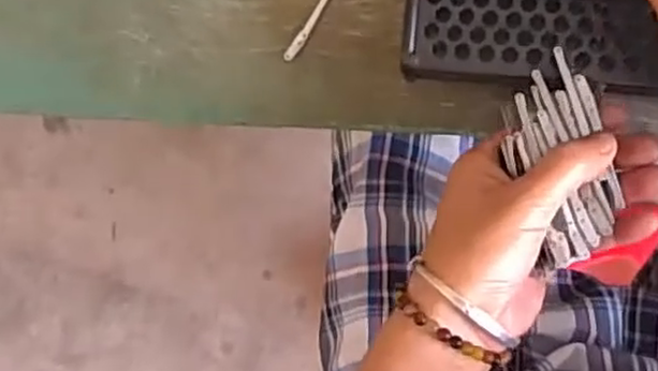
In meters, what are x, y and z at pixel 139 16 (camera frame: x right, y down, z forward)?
(-0.119, -0.107, 0.475)

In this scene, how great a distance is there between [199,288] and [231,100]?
0.741 m

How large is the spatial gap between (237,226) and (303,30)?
2.348 feet

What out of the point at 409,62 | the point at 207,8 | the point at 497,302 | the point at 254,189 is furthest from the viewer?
the point at 254,189

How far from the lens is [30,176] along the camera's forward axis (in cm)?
118.8

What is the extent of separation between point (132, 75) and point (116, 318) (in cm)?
77.8

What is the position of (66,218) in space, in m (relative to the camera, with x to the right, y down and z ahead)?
(-0.410, 0.051, 1.194)

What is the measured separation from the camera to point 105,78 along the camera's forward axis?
48.1cm

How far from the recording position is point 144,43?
475mm

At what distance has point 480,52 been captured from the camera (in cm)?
37.2

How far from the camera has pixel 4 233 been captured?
1192mm

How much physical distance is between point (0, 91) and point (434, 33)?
295 millimetres

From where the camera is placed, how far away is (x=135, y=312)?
117.5 centimetres

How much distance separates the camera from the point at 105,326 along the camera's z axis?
3.876 feet

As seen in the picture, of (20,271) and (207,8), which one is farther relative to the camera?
(20,271)

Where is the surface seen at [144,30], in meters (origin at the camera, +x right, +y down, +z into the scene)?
(-0.116, -0.098, 0.474)

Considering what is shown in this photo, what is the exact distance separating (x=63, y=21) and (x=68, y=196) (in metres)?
0.756

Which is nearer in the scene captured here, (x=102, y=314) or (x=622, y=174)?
(x=622, y=174)

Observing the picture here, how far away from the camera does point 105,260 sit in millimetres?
1183

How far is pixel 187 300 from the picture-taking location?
45.87 inches

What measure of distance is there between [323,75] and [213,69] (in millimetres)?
71

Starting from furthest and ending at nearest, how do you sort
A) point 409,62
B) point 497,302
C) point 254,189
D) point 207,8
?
point 254,189 > point 207,8 > point 409,62 > point 497,302

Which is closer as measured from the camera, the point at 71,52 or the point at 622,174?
the point at 622,174
